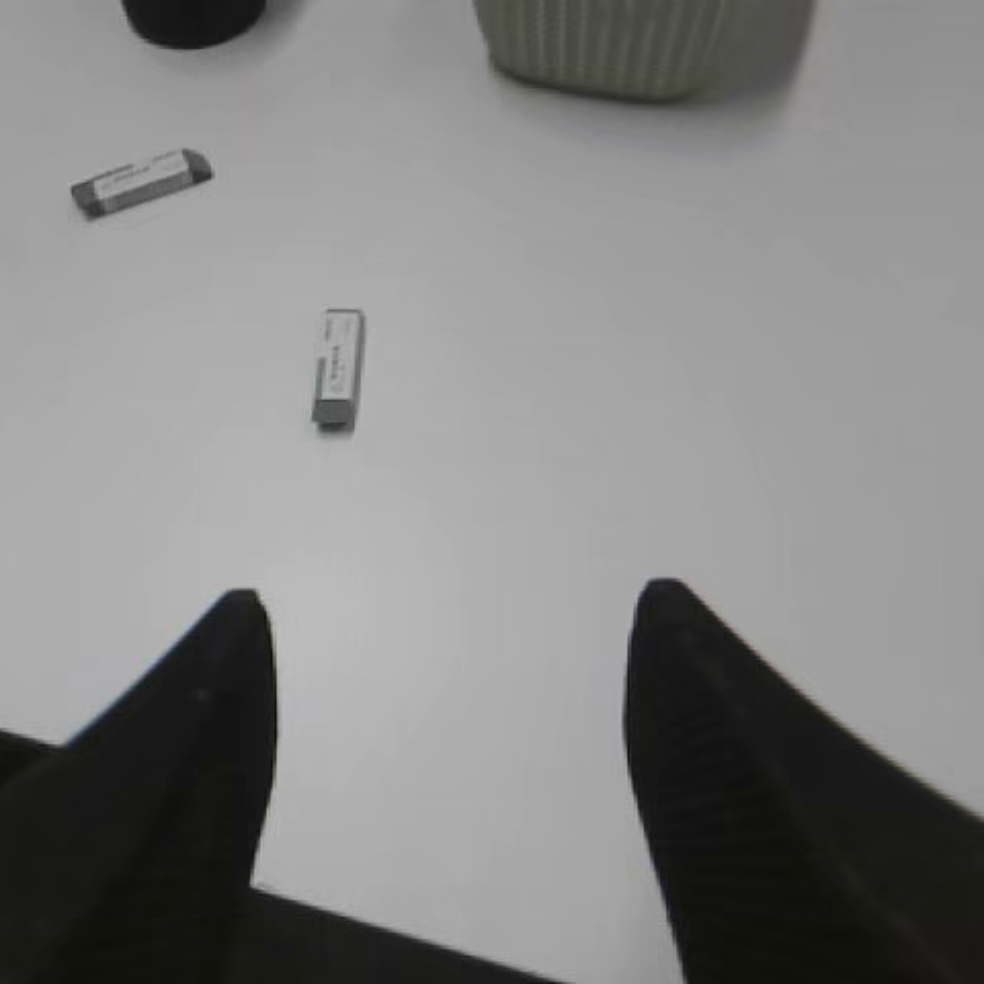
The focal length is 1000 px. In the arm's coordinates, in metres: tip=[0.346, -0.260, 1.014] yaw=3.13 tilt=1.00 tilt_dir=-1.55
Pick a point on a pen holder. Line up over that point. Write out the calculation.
Pen holder: at (628, 50)
Going straight down, the gripper lands at: (482, 932)
Offset right in the image ≈ 0.078 m
Offset up in the image ≈ 0.367 m
Image right, in the arm's axes = (cos(yaw), sin(yaw)) = (cos(3.13), sin(3.13)) = (-1.000, 0.012)
Image up, in the arm's axes = (-sin(yaw), cos(yaw)) = (-0.012, -1.000)
Move = offset right × image right + offset up × image up = 0.078 × (-1.000, 0.012) + 0.367 × (-0.012, -1.000) = (-0.082, -0.366) m
Goal = tip + move = (0.346, -0.260) + (-0.082, -0.366) = (0.264, -0.626) m
Length of the move = √((-0.082)² + (-0.366)²) = 0.375 m
Already lined up (within 0.02 m)? 0.375 ≥ 0.02, so no
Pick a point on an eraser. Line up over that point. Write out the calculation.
Eraser: at (171, 173)
Going straight down, the gripper lands at: (482, 932)
Offset right in the image ≈ -0.137 m
Offset up in the image ≈ 0.323 m
Image right, in the arm's axes = (cos(yaw), sin(yaw)) = (cos(3.13), sin(3.13)) = (-1.000, 0.012)
Image up, in the arm's axes = (-sin(yaw), cos(yaw)) = (-0.012, -1.000)
Move = offset right × image right + offset up × image up = -0.137 × (-1.000, 0.012) + 0.323 × (-0.012, -1.000) = (0.133, -0.325) m
Goal = tip + move = (0.346, -0.260) + (0.133, -0.325) = (0.479, -0.585) m
Length of the move = √(0.133² + (-0.325)²) = 0.351 m
Already lined up (within 0.02 m)? 0.351 ≥ 0.02, so no
